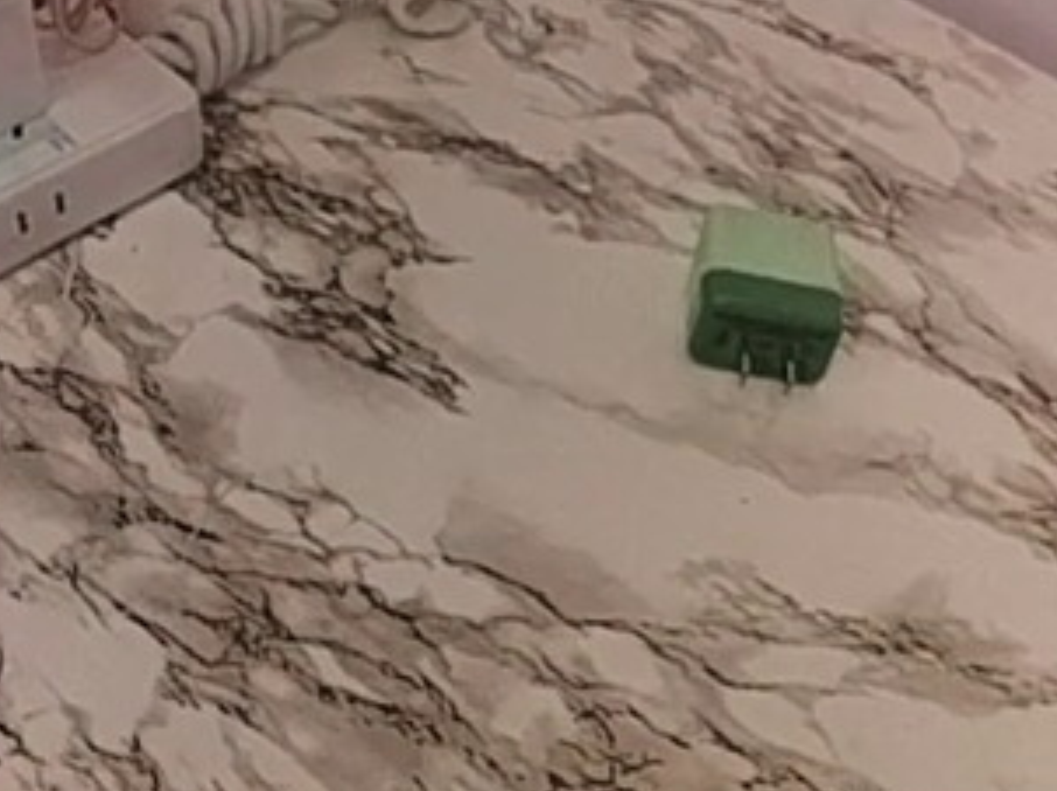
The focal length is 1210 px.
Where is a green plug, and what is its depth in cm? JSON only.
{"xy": [768, 281], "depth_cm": 33.0}
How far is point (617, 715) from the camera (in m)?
0.262
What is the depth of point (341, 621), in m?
0.270
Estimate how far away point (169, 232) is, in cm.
35.2
